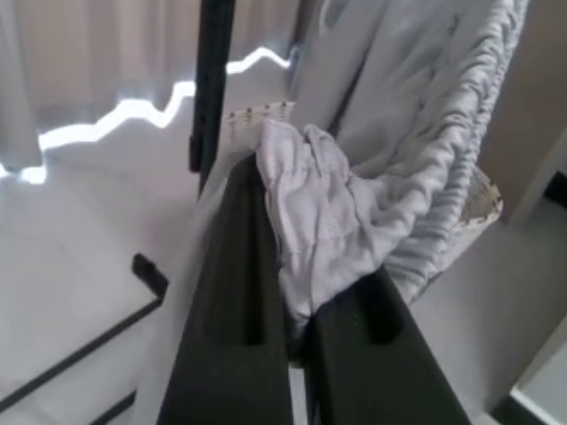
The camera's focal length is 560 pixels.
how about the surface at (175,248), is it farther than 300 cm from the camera No
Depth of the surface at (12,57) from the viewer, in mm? Roughly 1191 mm
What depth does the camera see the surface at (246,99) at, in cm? Roughly 183.1 cm
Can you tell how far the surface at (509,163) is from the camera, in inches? Roughly 59.3 in
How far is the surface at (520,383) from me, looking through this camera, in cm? Roughly 115.0 cm
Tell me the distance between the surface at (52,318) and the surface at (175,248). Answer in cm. Roughly 32.5 cm
